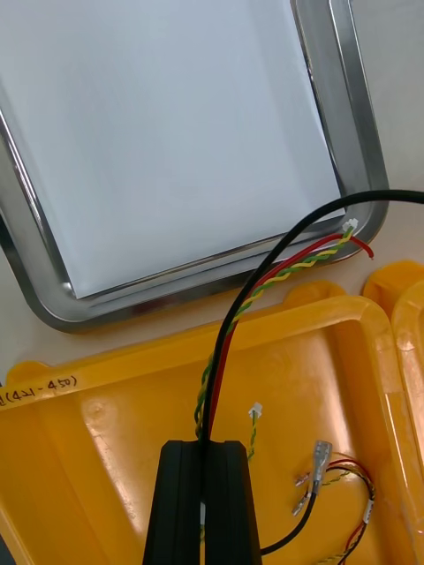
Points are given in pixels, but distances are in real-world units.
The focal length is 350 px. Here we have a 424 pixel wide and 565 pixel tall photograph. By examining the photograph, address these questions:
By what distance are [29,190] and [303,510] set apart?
356mm

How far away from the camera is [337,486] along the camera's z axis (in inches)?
11.91

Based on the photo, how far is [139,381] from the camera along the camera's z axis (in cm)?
29.5

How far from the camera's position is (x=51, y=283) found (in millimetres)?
260

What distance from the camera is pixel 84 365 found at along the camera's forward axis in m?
0.22

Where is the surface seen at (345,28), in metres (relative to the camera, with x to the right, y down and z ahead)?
(0.079, -0.143, 0.194)

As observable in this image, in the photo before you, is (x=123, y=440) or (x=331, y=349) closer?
(x=331, y=349)

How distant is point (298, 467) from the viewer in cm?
30.2

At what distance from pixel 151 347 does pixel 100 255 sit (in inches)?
3.60

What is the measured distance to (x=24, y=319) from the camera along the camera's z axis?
0.29 m

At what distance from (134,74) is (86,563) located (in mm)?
408

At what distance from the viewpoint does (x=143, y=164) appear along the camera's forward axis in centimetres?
24.9

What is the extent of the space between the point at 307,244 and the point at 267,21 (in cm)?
14.6

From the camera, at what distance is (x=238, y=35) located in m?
0.22

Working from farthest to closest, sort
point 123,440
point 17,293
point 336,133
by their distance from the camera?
point 123,440
point 17,293
point 336,133

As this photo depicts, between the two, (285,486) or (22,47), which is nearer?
(22,47)

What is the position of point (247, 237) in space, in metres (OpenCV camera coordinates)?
(0.032, -0.032, 0.255)

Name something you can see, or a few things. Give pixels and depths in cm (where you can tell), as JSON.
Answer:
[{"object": "white connector", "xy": [353, 225]}, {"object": "metal tray", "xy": [160, 284], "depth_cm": 25.8}]
